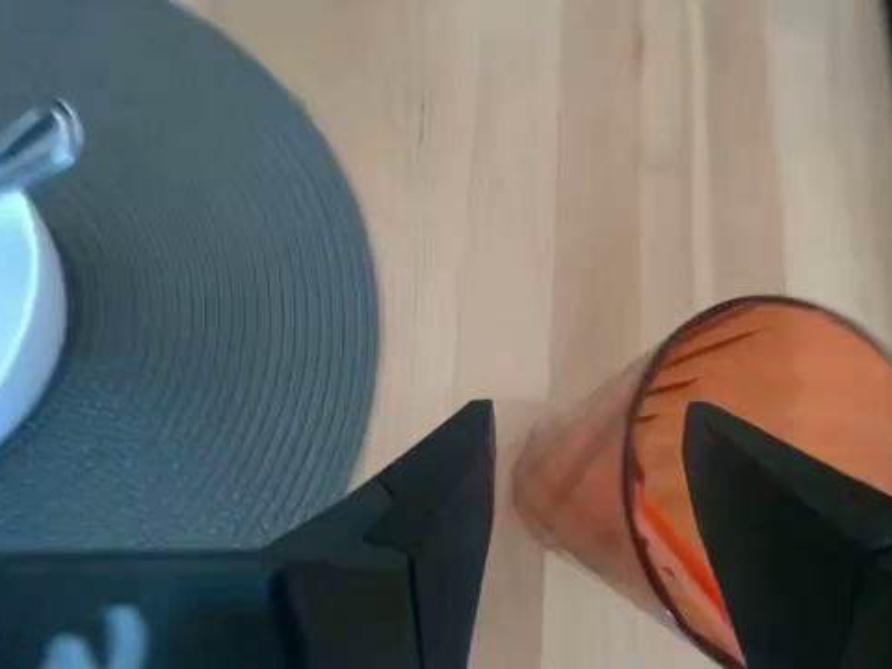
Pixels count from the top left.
Up-down offset from the TCP line to the silver spoon, per the wrist camera?
1.4 in up in the wrist view.

need to line up on the round grey woven placemat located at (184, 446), how much each way
6.7 in left and 3.7 in down, roughly.

Side of the silver spoon with respect to the end effector: left or right?
I'd say left.

Going 10 in along the direction the fingers point: short of the round grey woven placemat still?
nope

